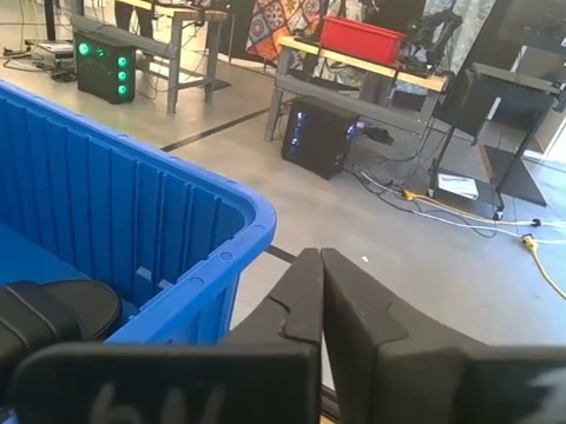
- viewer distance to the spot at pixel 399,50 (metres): 2.68
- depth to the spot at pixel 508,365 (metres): 0.03
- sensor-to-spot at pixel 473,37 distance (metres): 2.71
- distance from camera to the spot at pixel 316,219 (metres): 2.42
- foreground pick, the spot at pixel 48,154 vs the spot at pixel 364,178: spot at pixel 48,154
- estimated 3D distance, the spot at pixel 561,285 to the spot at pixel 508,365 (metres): 2.95
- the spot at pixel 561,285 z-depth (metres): 2.38
